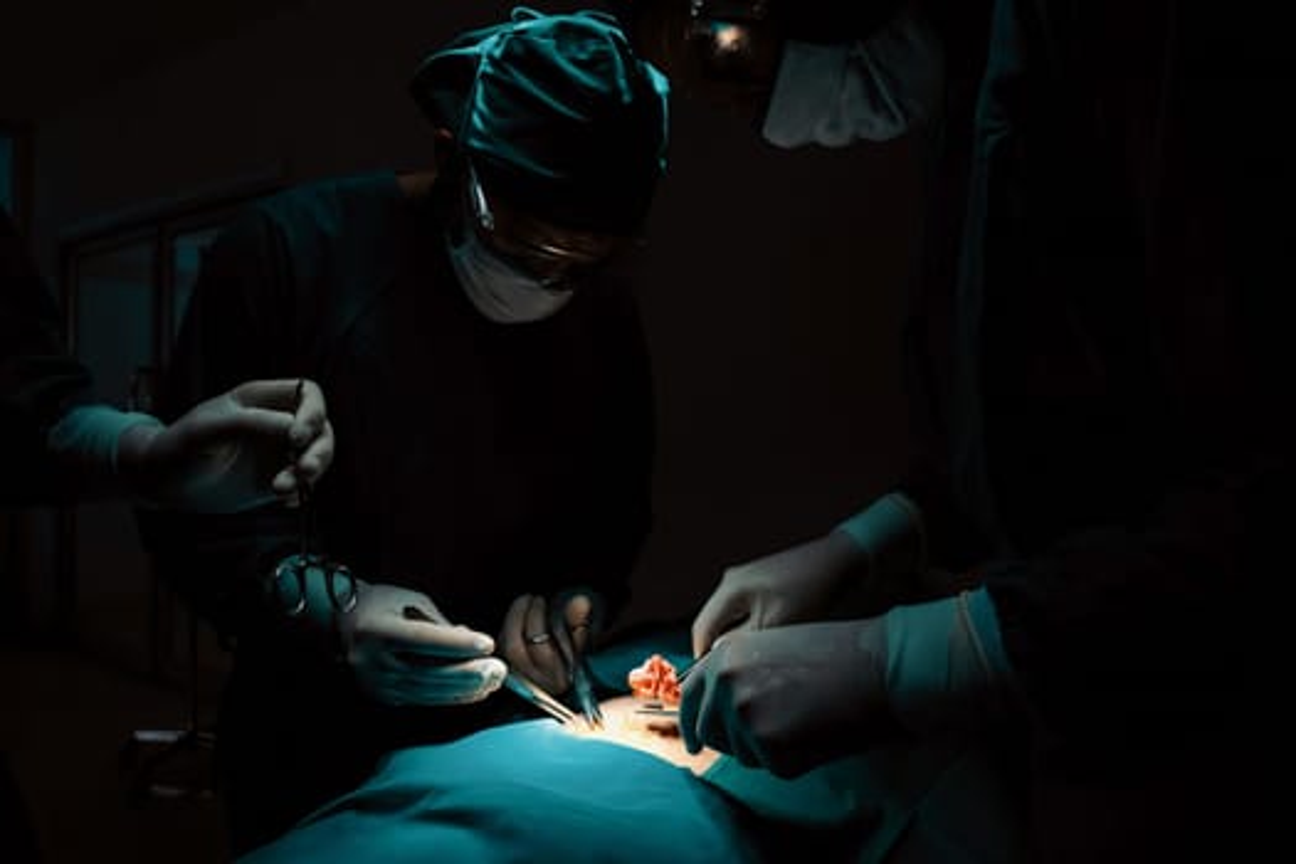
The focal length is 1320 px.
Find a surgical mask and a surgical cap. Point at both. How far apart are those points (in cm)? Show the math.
Surgical mask: pixel (502, 285), depth ≈ 119.4 cm
Surgical cap: pixel (554, 117), depth ≈ 108.1 cm
Difference in the image plane ≈ 13.6 cm
Depth difference = 119.4 − 108.1 = 11.3 cm
Distance = √(difference in the image plane² + depth difference²) = √(13.6² + 11.3²) = 17.7 cm
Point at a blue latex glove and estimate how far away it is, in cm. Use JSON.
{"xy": [845, 685], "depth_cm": 84.1}
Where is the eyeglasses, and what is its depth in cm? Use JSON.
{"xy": [536, 240], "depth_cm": 111.7}
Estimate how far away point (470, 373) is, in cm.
120.9
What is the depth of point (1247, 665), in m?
0.745
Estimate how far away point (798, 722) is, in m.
0.842
